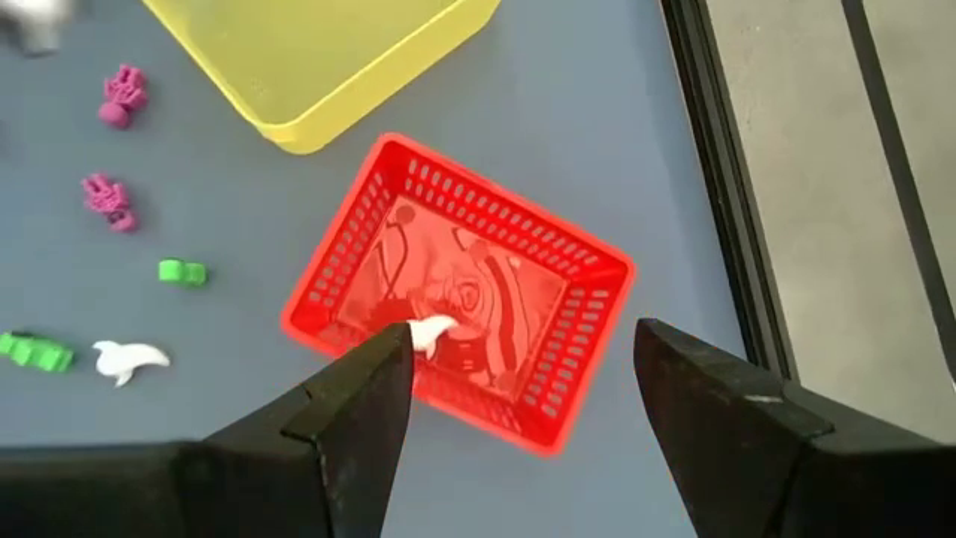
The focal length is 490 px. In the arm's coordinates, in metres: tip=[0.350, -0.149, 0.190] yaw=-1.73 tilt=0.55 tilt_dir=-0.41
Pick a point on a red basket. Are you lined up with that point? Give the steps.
Red basket: pixel (439, 247)
Where the gripper would land: (447, 353)
Offset right in the picture ≈ -0.005 m
Offset up in the picture ≈ 0.063 m
Picture right, in the arm's axes = (cos(yaw), sin(yaw)) = (cos(-1.73), sin(-1.73)) = (-0.159, -0.987)
Picture up, in the arm's axes = (-sin(yaw), cos(yaw)) = (0.987, -0.159)
Move = offset right × picture right + offset up × picture up = -0.005 × (-0.159, -0.987) + 0.063 × (0.987, -0.159) = (0.063, -0.005) m
Goal = tip + move = (0.350, -0.149) + (0.063, -0.005) = (0.413, -0.154) m
Length of the move = √(0.063² + (-0.005)²) = 0.063 m
Lined up (within 0.02 m)? 0.063 ≥ 0.02, so no
